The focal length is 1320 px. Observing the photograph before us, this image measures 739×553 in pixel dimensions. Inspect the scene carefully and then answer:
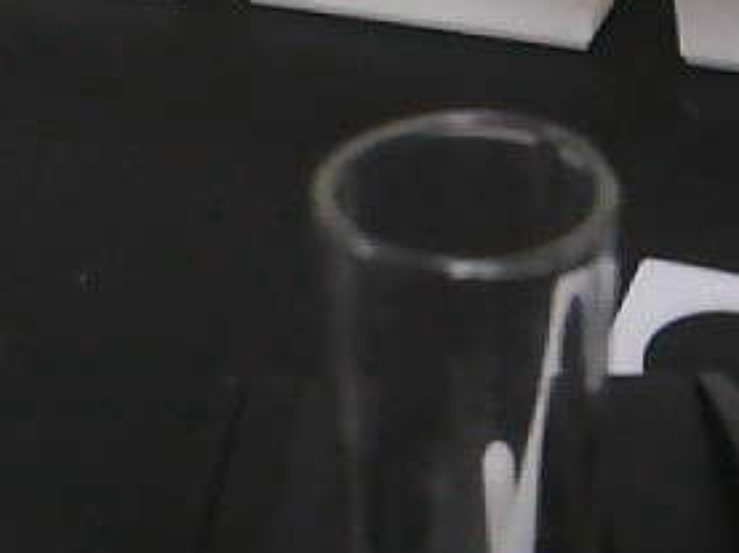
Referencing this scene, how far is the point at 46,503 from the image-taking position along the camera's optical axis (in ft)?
1.02

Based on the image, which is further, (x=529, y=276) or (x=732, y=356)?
(x=732, y=356)

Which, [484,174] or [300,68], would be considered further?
[300,68]

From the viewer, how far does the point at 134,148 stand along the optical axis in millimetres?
406

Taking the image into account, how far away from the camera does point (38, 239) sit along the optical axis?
380 millimetres

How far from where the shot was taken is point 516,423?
0.303 feet

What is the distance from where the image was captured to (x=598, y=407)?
0.326ft

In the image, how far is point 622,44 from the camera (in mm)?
404

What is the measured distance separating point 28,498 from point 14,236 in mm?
97

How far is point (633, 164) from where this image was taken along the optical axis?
361 mm

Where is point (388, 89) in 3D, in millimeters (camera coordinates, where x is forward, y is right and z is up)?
(407, 6, 58)

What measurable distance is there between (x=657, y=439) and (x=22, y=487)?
237 mm

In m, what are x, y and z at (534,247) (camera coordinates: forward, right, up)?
(0.092, 0.012, 0.002)

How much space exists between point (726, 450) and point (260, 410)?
0.04 meters

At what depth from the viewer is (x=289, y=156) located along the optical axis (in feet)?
1.28

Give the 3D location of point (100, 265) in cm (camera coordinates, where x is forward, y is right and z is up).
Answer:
(36.7, -7.3, 0.3)

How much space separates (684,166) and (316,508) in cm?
28.2

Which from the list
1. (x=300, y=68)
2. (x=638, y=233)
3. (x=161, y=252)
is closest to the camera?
(x=638, y=233)

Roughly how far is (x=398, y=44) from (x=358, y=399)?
342 millimetres

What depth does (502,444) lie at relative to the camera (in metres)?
0.09

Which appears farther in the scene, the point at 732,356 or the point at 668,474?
the point at 732,356

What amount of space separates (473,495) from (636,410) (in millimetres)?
18

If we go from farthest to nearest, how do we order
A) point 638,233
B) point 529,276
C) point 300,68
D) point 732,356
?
point 300,68
point 638,233
point 732,356
point 529,276
